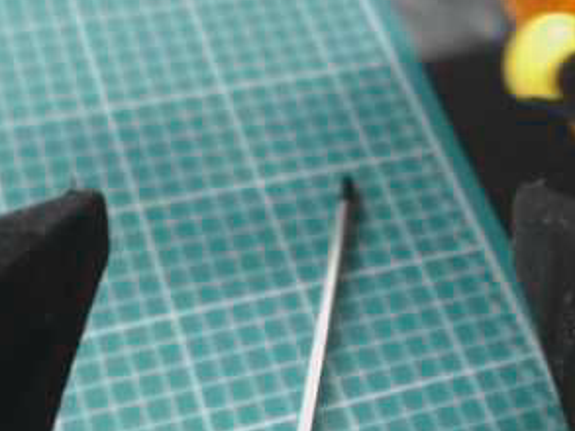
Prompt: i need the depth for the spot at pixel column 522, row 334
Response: 18.6 in.

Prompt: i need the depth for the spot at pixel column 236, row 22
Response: 20.9 in.

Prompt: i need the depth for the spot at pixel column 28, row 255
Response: 4.7 in.

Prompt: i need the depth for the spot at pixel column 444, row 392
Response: 17.8 in.

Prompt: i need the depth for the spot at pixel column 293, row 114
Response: 20.2 in.

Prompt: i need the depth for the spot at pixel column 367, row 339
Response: 18.1 in.

